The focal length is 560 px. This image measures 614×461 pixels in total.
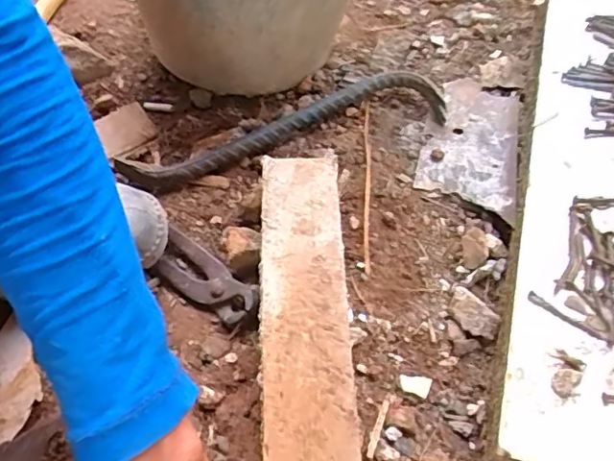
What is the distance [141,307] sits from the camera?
28.3cm

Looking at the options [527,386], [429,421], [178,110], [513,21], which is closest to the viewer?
[527,386]

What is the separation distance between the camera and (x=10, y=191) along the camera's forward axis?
248 mm

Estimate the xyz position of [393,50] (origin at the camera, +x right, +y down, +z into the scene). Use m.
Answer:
(0.093, -0.193, 0.597)

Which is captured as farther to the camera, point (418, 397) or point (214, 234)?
point (214, 234)

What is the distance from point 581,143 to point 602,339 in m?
0.168

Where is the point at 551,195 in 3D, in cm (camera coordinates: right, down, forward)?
(17.7, -2.5, 40.3)

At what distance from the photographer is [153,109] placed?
54.7 centimetres

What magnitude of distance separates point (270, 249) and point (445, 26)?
37.9 cm

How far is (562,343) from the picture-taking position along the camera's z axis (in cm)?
34.1

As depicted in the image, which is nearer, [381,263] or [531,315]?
[531,315]

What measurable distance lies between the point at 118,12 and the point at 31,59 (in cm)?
44.4

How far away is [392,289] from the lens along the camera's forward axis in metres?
0.418

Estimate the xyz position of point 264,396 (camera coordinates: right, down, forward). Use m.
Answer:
(-0.025, 0.098, 0.329)

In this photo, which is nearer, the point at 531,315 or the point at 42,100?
the point at 42,100

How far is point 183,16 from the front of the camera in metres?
0.487

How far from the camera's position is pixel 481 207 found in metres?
0.445

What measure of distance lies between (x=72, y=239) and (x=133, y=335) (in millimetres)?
56

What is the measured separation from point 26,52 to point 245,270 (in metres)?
0.213

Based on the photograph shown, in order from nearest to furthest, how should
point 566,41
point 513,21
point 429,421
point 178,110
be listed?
point 429,421 → point 566,41 → point 178,110 → point 513,21

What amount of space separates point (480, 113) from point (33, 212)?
0.394m

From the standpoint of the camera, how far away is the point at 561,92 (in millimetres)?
470

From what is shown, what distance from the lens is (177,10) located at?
1.587 feet
